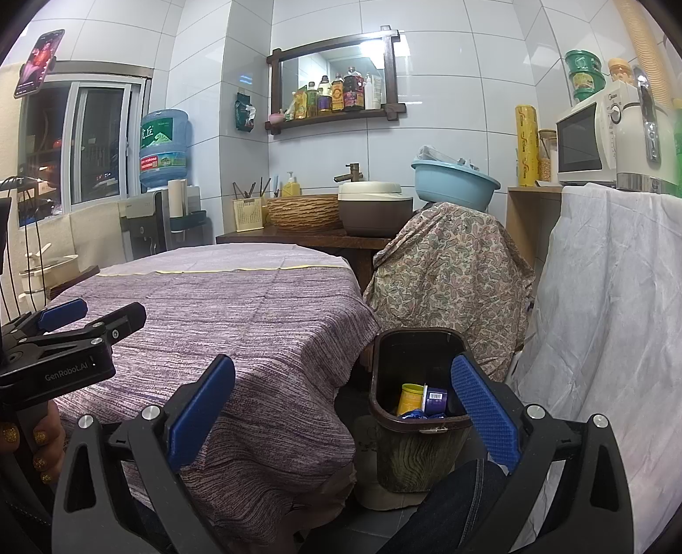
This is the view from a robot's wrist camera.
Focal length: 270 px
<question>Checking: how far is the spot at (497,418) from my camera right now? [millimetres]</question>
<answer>68 millimetres</answer>
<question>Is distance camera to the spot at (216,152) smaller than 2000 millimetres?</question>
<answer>yes</answer>
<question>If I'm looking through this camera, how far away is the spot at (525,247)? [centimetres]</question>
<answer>107.3 centimetres</answer>
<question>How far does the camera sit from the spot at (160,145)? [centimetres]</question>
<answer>94.1 centimetres</answer>
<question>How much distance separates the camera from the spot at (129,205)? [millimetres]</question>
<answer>1009 millimetres</answer>
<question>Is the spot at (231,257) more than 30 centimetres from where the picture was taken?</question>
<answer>yes</answer>
